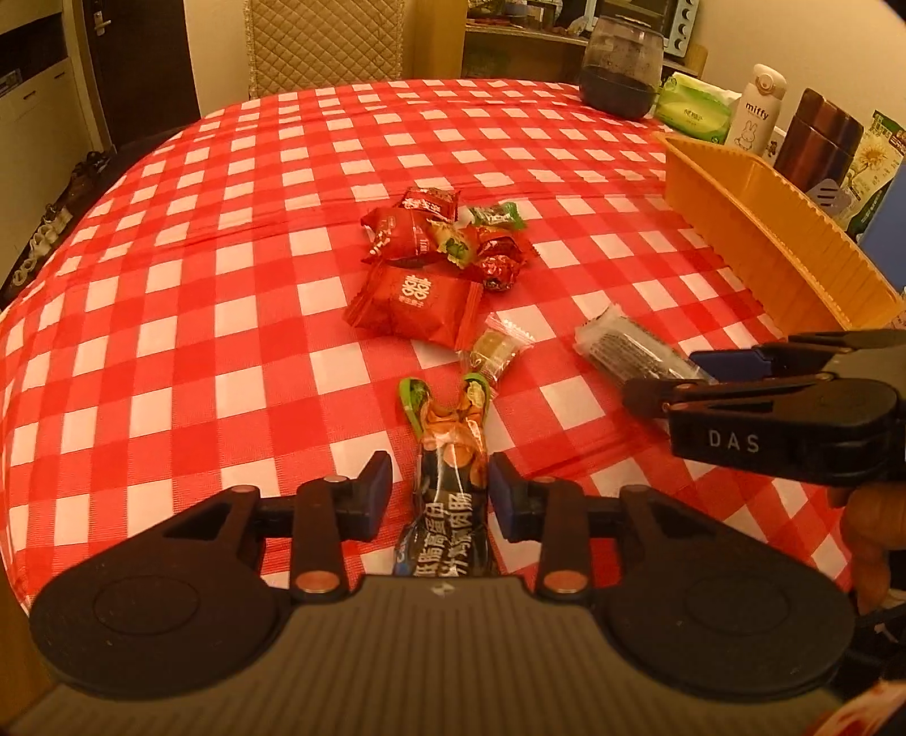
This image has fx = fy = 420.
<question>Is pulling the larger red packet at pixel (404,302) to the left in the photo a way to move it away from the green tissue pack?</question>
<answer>yes</answer>
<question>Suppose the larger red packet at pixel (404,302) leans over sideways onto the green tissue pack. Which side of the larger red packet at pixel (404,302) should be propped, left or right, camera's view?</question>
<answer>right</answer>
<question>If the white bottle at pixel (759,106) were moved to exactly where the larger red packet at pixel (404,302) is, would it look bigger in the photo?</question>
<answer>yes</answer>
